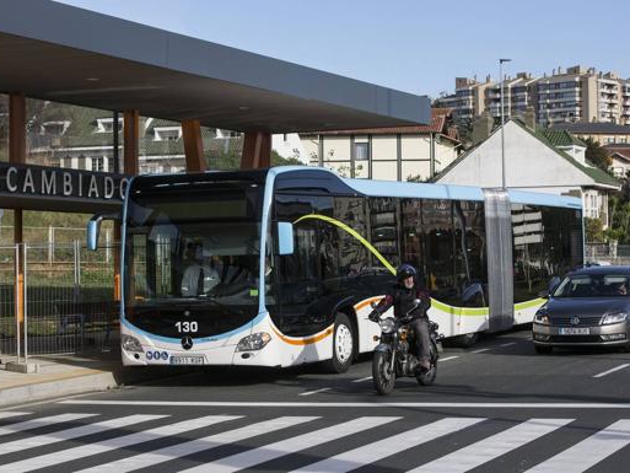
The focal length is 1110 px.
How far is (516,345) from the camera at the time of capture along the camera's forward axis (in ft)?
73.8

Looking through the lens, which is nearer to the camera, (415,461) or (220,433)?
(415,461)

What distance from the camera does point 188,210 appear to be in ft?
53.8

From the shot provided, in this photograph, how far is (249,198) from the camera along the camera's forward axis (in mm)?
16041

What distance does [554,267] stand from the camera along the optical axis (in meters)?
27.3

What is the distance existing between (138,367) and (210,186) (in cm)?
355

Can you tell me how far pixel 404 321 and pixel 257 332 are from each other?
6.98 ft

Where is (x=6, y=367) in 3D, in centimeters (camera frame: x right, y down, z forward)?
(-492, 210, 1764)

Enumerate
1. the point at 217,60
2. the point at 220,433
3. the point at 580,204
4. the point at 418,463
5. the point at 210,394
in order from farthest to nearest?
1. the point at 580,204
2. the point at 217,60
3. the point at 210,394
4. the point at 220,433
5. the point at 418,463

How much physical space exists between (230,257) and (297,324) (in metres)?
1.44

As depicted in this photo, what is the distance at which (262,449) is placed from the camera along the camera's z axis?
1035 centimetres

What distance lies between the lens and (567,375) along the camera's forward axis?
16226 millimetres

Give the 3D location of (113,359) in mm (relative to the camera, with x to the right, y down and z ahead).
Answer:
(-3507, 2138, 19245)

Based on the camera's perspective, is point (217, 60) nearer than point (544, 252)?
Yes

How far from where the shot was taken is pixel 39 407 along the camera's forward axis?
14.7 meters

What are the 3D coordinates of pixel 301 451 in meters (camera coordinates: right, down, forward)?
(-0.12, 1.96, 10.11)

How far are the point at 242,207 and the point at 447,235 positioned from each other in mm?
7067

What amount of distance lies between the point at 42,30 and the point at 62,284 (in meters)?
5.56

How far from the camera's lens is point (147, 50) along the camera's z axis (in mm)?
18265

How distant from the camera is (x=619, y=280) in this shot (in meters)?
20.7

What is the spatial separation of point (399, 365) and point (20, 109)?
397 inches

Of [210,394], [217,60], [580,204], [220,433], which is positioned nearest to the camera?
[220,433]

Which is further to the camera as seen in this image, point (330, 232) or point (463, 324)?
point (463, 324)
